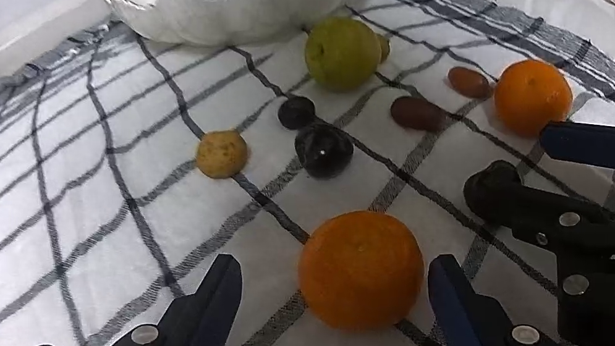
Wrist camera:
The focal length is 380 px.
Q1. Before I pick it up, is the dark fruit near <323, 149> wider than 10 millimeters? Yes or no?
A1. Yes.

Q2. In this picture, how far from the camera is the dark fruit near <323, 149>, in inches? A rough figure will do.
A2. 7 inches.

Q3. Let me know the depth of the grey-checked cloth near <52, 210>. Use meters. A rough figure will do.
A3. 0.18 meters.

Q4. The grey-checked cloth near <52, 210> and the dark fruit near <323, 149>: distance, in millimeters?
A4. 170 millimeters.

